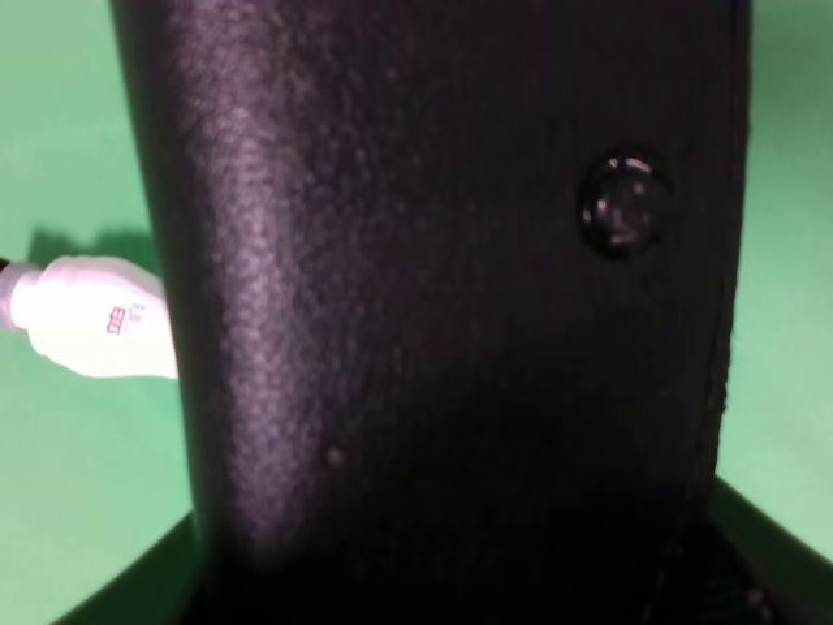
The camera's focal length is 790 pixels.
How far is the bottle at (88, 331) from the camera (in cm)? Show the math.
True size ≈ 3.9 cm
Opposite edges: (88, 257), (88, 375)
Size in pixels = 375 - 257 = 118 px
Distance = focal length · true size / size in pixels = 790 · 3.9 / 118 = 26.1 cm
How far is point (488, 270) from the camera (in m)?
0.07
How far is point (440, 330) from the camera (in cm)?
6.9
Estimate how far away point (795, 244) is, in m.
0.29
